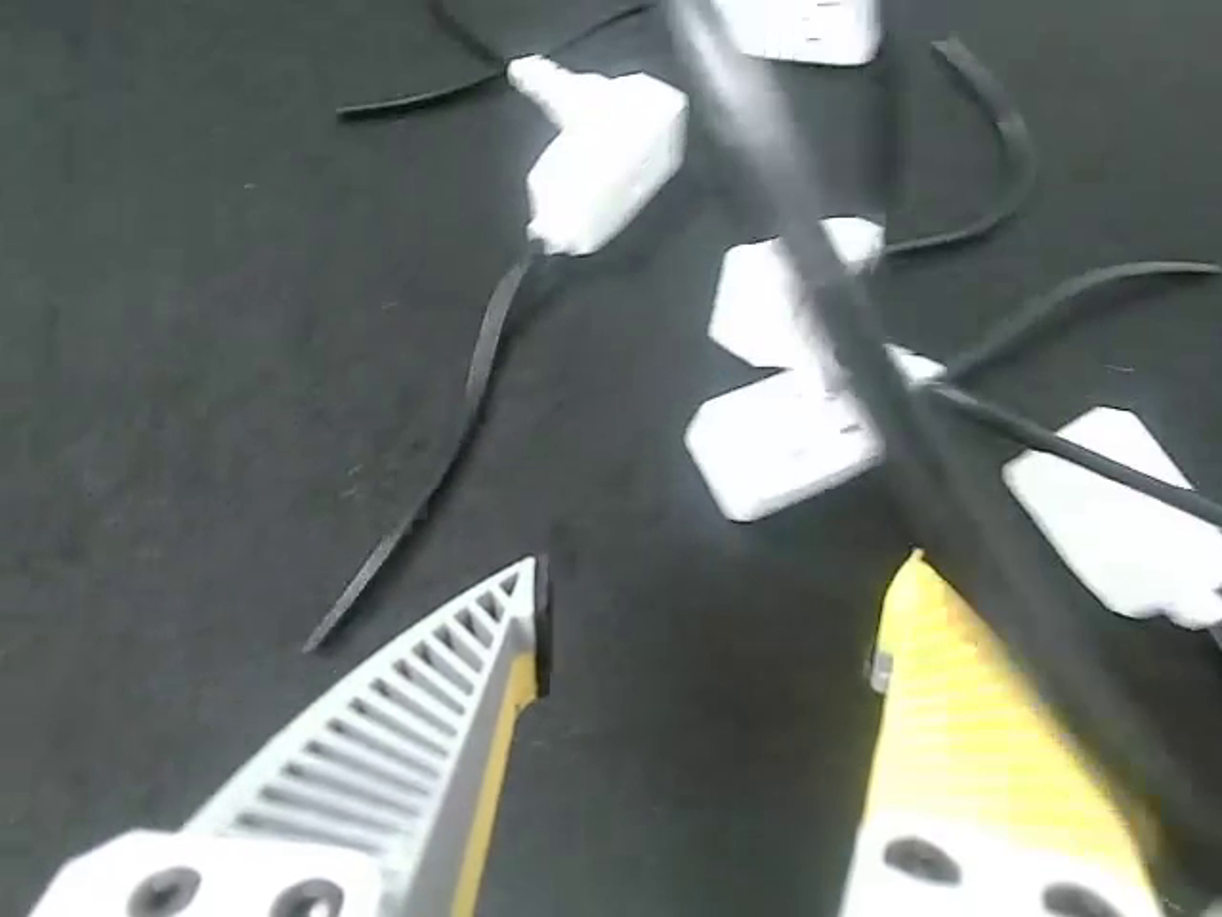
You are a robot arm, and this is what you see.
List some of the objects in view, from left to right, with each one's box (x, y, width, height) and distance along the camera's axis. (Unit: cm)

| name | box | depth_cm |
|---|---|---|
| black cable | [302, 245, 240, 408] | 24.6 |
| black cable | [336, 0, 317, 122] | 28.5 |
| white plastic connector | [508, 57, 179, 199] | 25.0 |
| white plastic connector | [685, 348, 258, 174] | 22.0 |
| white plastic connector | [708, 218, 176, 153] | 23.5 |
| black cable | [884, 36, 155, 222] | 29.8 |
| black cable | [941, 262, 281, 118] | 26.9 |
| white plastic connector | [1004, 407, 218, 222] | 21.7 |

